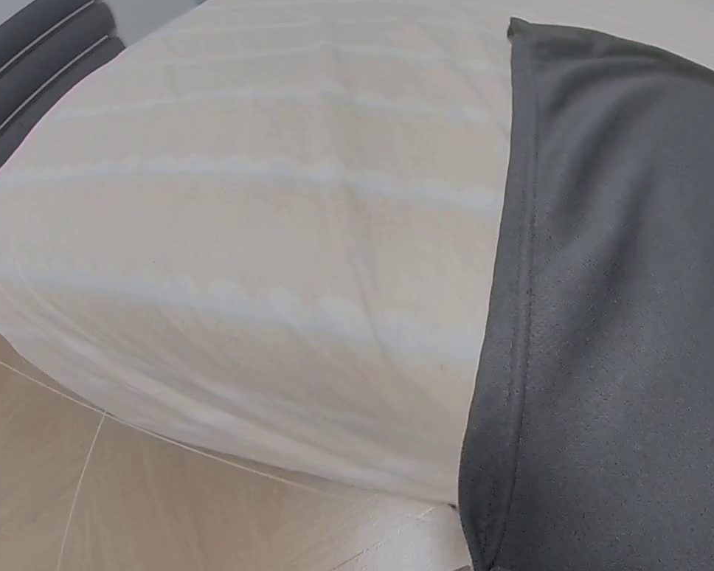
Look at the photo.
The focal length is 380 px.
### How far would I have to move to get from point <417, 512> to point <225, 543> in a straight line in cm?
29.2

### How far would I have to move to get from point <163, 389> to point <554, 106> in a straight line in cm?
33.0

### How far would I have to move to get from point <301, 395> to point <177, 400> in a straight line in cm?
14.0

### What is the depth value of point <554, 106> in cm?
21.3

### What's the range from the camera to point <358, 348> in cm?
16.7

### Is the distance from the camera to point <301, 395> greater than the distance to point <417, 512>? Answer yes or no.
No.

